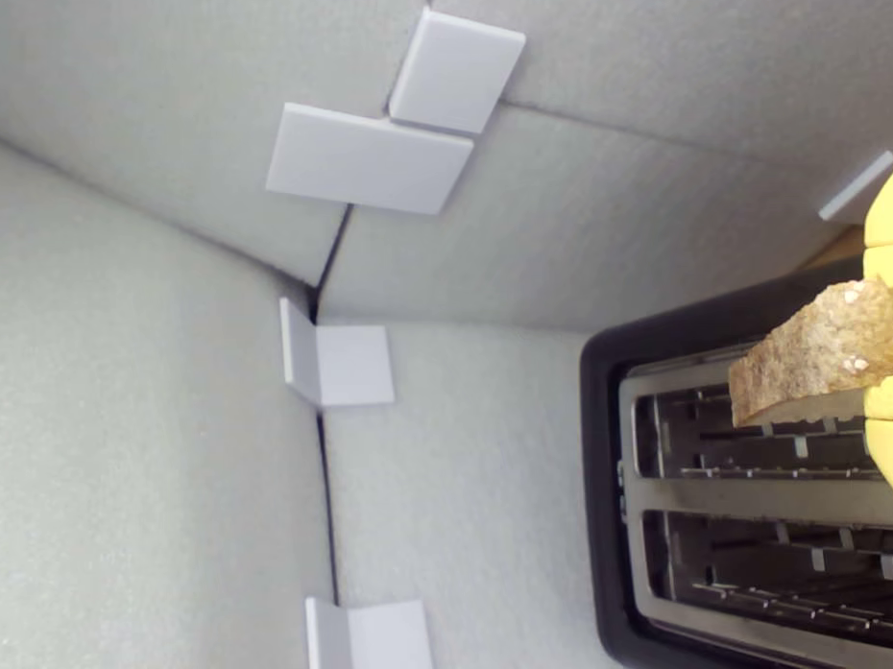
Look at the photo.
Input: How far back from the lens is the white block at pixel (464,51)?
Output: 41.2 cm.
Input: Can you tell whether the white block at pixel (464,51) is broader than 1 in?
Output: Yes.
